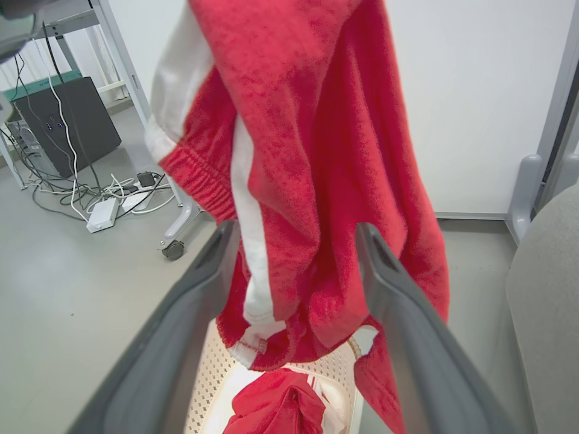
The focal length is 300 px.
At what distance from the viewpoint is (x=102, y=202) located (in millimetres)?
1295

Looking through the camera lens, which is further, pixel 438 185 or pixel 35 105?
pixel 35 105

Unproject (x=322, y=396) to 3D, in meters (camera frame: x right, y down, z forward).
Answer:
(0.058, 0.318, 0.517)

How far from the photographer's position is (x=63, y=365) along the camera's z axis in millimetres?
684

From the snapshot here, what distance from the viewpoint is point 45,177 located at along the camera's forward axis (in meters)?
1.678

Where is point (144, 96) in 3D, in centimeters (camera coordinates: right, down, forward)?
(-39.7, -33.1, 80.7)

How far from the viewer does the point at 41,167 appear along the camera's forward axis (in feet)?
5.403

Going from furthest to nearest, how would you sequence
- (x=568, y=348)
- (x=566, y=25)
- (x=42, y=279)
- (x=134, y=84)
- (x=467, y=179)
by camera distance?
(x=42, y=279) → (x=134, y=84) → (x=467, y=179) → (x=566, y=25) → (x=568, y=348)

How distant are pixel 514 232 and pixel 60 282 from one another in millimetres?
1317

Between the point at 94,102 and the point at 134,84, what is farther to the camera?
the point at 94,102

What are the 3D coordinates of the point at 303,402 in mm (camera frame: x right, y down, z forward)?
(19, 267, 420)

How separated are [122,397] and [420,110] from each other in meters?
0.716

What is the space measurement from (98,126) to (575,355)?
2359mm

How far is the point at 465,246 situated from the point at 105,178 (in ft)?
5.637

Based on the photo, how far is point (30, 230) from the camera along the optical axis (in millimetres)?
1266

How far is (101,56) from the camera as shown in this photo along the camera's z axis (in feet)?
7.112

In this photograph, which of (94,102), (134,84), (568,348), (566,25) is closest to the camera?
(568,348)

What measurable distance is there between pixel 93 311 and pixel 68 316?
76mm

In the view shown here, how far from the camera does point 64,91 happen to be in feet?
5.143

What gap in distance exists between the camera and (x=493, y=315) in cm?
59.6

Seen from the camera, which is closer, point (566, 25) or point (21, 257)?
point (566, 25)

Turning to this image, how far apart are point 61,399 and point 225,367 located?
0.371m

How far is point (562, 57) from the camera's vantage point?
50.4 cm
